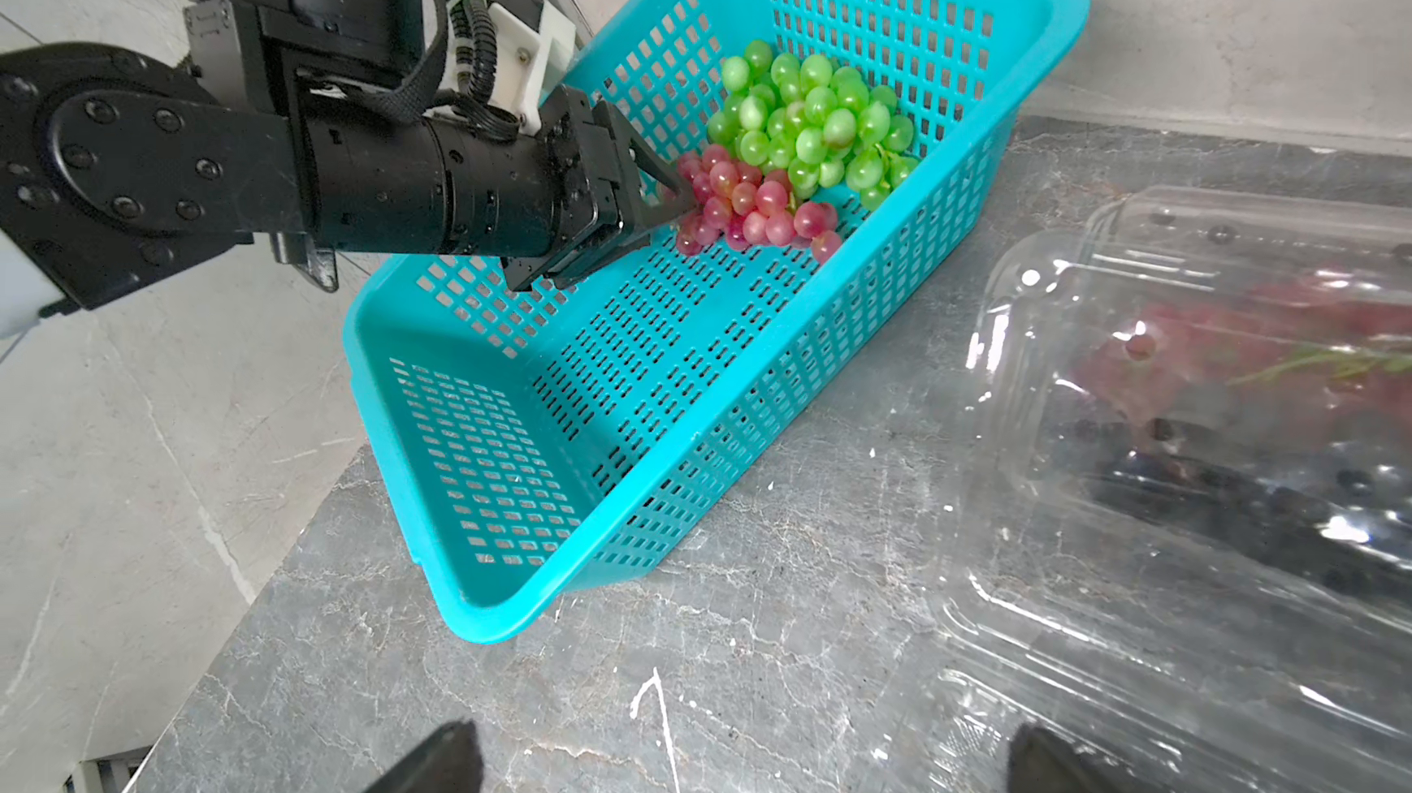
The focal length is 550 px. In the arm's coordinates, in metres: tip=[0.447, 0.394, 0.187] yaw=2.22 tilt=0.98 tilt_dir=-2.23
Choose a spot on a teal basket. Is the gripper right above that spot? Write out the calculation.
Teal basket: pixel (565, 420)
Where the gripper would land: (892, 745)
Error right in the image ≈ -0.199 m
Error up in the image ≈ 0.183 m
Image right, in the arm's axes = (cos(yaw), sin(yaw)) = (cos(2.22), sin(2.22)) = (-0.605, 0.797)
Image up, in the arm's axes = (-sin(yaw), cos(yaw)) = (-0.797, -0.605)
Move = error right · image right + error up · image up = -0.199 · (-0.605, 0.797) + 0.183 · (-0.797, -0.605) = (-0.025, -0.269) m
Goal = tip + move = (0.447, 0.394) + (-0.025, -0.269) = (0.422, 0.125) m
Length of the move = √((-0.025)² + (-0.269)²) = 0.270 m
Lined up (within 0.02 m)? 0.270 ≥ 0.02, so no
